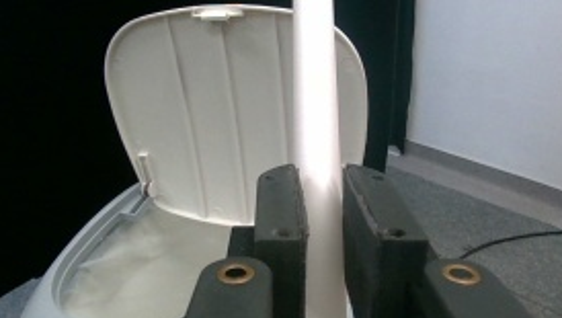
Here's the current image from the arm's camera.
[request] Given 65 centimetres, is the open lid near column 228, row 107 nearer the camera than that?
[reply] Yes.
